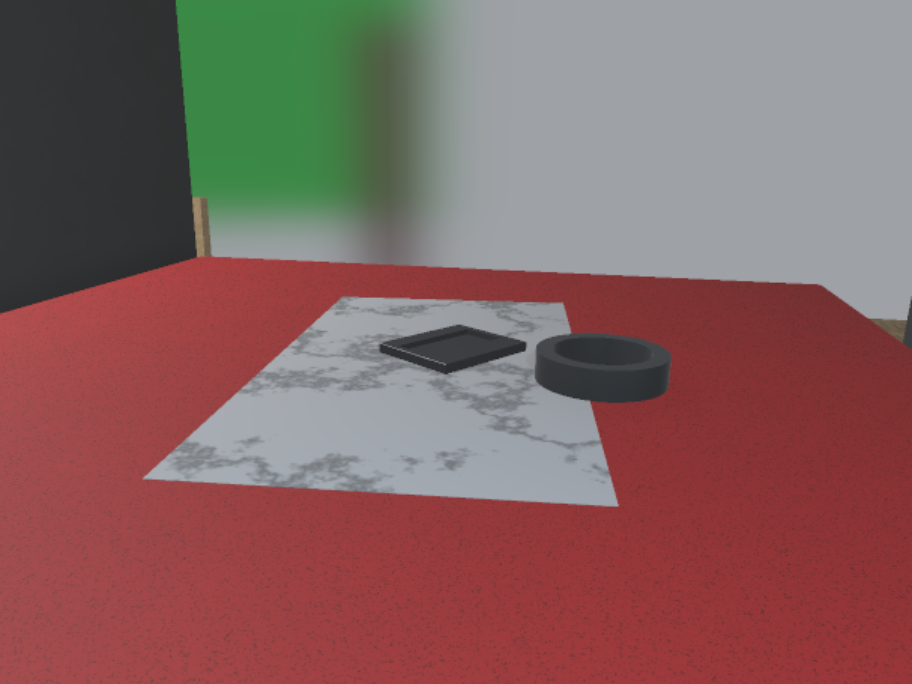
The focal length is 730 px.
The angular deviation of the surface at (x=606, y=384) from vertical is 0°.
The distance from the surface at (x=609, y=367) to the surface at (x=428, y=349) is 17 centimetres.
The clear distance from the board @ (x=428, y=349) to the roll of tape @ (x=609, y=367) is 4 centimetres.
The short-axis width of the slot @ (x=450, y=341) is 4 centimetres.
